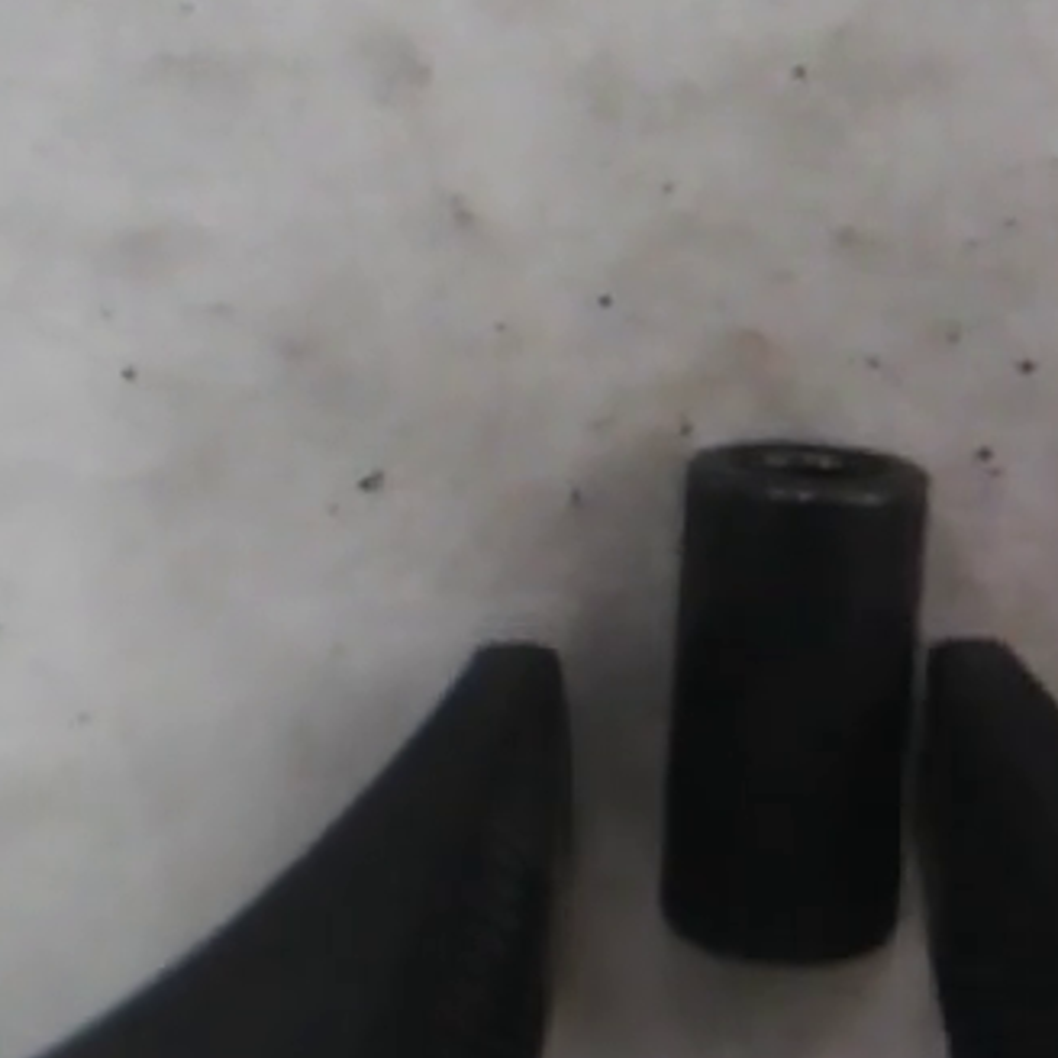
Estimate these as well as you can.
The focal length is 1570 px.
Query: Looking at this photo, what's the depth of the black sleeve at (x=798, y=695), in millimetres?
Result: Depth: 109 millimetres.
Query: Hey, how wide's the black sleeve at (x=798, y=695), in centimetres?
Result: 1.7 centimetres
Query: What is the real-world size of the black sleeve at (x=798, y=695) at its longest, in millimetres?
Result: I'd put the black sleeve at (x=798, y=695) at 36 millimetres.
